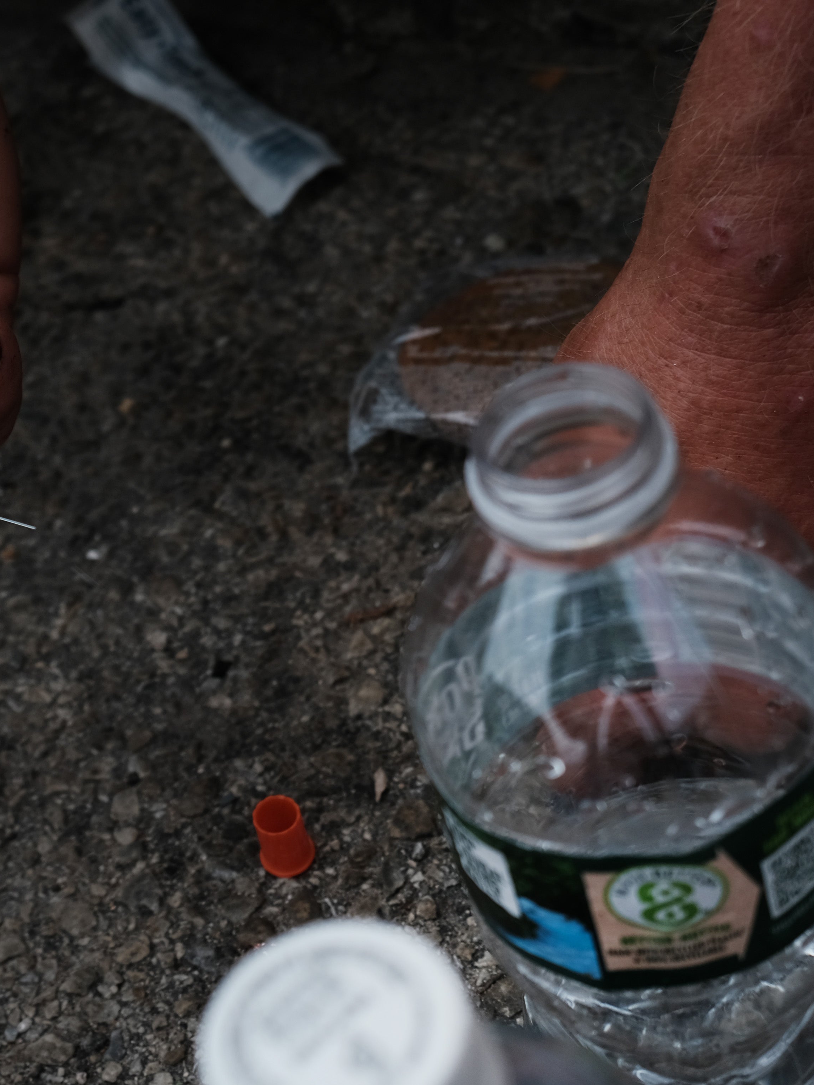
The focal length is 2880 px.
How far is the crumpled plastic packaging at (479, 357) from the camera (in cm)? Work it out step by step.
Edge pixels: (351, 453), (555, 258)
Real span ≈ 8.2 cm
Apparent span = sqrt((555 - 351)^2 + (453 - 258)^2) = 282 px
Depth = focal length * real span / apparent span = 2880 * 8.2 / 282 = 83.7 cm
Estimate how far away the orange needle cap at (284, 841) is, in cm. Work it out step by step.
Edge pixels: (265, 797), (296, 875)
Real span ≈ 2.1 cm
Apparent span = sqrt((296 - 265)^2 + (875 - 797)^2) = 84 px
Depth = focal length * real span / apparent span = 2880 * 2.1 / 84 = 72.0 cm
